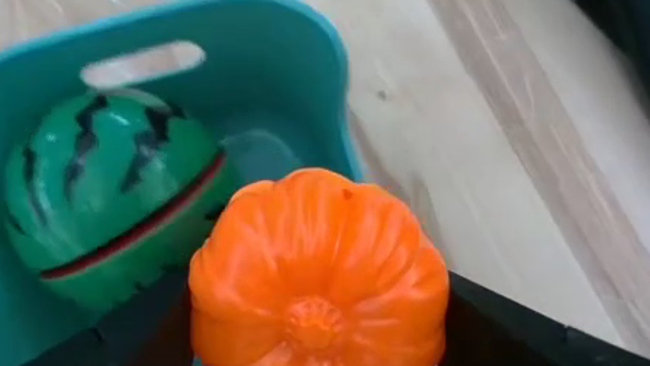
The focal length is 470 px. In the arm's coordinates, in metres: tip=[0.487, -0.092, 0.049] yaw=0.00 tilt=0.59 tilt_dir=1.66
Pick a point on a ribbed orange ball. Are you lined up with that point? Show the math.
Ribbed orange ball: pixel (315, 299)
Where the gripper would land: (318, 292)
Offset right in the picture: about -0.001 m
Offset up in the picture: about -0.003 m
Picture right, in the arm's axes = (cos(yaw), sin(yaw)) = (cos(0.00), sin(0.00)) = (1.000, 0.000)
Picture up, in the arm's axes = (-sin(yaw), cos(yaw)) = (0.000, 1.000)
Move = offset right * picture right + offset up * picture up = -0.001 * (1.000, 0.000) + (-0.003) * (0.000, 1.000) = (-0.001, -0.003) m
New position = tip + move = (0.487, -0.092) + (-0.001, -0.003) = (0.486, -0.095) m
Length of the move = sqrt((-0.001)^2 + (-0.003)^2) = 0.003 m
Lined up (within 0.02 m)? 0.003 < 0.02, so yes
